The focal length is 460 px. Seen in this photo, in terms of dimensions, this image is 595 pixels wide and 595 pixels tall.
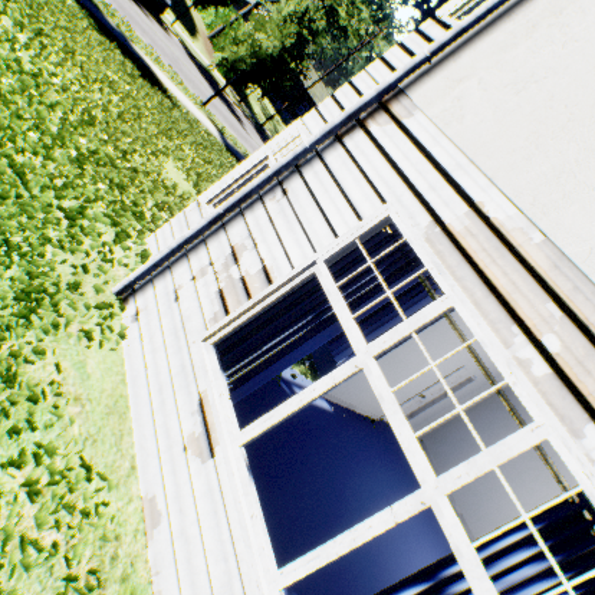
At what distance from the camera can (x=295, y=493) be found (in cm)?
568

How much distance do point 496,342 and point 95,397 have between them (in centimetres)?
306

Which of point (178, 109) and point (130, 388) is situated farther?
point (178, 109)

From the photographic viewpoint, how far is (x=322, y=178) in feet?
13.3

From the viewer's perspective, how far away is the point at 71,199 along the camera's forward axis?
5169 millimetres

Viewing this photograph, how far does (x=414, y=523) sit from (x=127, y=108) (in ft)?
33.4

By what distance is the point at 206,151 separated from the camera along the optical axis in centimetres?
1522

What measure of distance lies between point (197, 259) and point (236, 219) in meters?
0.54

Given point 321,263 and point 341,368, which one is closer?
point 341,368

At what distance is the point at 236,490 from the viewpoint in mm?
3319

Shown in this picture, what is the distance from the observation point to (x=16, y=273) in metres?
3.68

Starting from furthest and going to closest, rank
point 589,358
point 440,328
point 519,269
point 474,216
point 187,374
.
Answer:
1. point 440,328
2. point 187,374
3. point 474,216
4. point 519,269
5. point 589,358

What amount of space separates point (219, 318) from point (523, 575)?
108 inches

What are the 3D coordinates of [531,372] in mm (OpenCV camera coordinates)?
(1340, 424, 2613)

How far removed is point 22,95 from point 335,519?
683 cm

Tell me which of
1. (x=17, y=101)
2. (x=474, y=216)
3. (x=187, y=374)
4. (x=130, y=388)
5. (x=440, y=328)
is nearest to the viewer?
(x=474, y=216)

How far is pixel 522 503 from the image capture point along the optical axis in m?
10.9

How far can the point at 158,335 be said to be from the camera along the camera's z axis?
4357 mm

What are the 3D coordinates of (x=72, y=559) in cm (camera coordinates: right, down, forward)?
(-135, 157, 301)

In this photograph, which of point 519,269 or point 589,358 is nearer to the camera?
point 589,358

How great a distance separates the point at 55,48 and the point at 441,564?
10010 millimetres

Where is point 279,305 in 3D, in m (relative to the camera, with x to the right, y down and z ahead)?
(-0.15, 0.05, 4.08)

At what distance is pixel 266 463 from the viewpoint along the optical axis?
5.52 m
